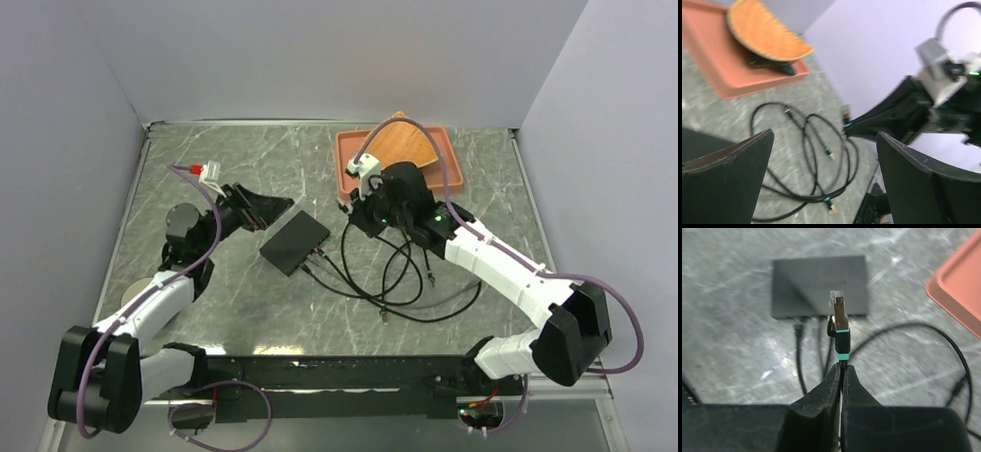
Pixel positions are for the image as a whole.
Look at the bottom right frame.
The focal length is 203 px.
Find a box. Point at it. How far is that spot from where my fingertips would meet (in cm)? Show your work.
Where the fingertips would meet: at (843, 369), depth ~ 14.9 cm
Box: at (820, 284), depth ~ 33.0 cm
Ahead = object depth - fingertip depth = 33.0 - 14.9 = 18.1 cm
Right of the fingertips ~ -4.4 cm
Down from the fingertips ~ -11.7 cm
Distance = sqrt(ahead**2 + right**2 + down**2) = sqrt(18.1**2 + (-4.4)**2 + (-11.7)**2) = 22.0 cm
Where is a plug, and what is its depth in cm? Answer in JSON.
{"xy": [840, 313], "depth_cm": 11.8}
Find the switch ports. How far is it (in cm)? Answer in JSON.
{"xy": [816, 317], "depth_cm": 33.2}
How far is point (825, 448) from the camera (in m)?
0.062
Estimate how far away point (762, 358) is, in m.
0.351
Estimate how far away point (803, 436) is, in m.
0.045
